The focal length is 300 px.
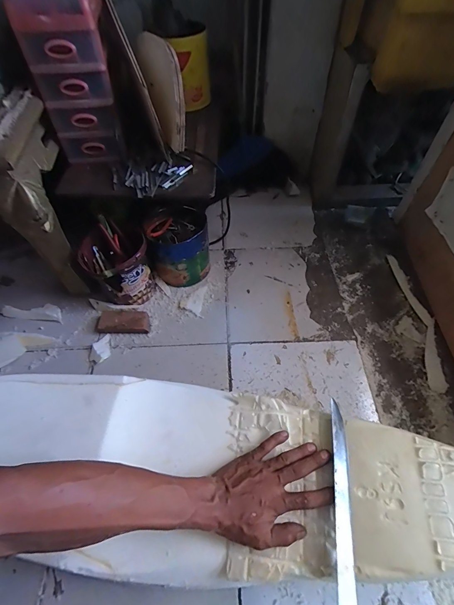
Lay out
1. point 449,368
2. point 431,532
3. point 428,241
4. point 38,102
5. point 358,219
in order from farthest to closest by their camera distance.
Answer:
point 358,219 > point 428,241 > point 449,368 > point 38,102 > point 431,532

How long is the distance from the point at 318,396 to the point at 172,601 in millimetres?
409

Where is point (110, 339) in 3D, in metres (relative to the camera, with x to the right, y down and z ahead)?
(-0.263, 0.083, 0.691)

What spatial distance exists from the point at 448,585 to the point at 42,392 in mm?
688

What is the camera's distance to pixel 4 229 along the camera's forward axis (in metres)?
0.706

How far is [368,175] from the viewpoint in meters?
0.994

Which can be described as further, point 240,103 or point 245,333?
point 240,103

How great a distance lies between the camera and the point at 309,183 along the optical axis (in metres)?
0.998

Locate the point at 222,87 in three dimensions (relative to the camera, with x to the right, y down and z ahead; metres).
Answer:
(-0.014, -0.611, 0.865)

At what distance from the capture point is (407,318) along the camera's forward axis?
741 mm

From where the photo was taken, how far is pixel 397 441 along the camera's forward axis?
17.03 inches

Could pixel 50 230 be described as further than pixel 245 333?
No

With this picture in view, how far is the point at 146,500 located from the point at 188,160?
62.4 cm

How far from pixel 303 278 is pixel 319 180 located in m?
0.356

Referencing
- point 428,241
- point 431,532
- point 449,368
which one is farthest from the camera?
point 428,241

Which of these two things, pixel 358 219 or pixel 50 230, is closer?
pixel 50 230

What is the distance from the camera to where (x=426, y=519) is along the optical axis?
379 millimetres

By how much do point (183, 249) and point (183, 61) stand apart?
0.460 m

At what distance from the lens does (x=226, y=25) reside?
0.818m

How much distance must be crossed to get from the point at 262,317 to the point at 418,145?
730mm

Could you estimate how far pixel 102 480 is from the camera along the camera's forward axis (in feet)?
1.027

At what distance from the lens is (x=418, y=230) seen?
81.1 cm

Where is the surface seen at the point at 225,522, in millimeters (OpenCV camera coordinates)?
(-1, 275, 381)
